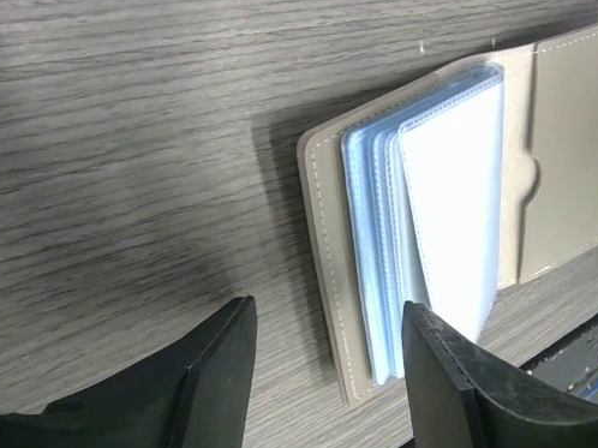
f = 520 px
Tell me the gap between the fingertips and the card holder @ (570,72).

Measured at the fingertips, my distance to the card holder @ (570,72) is 12.7 centimeters.

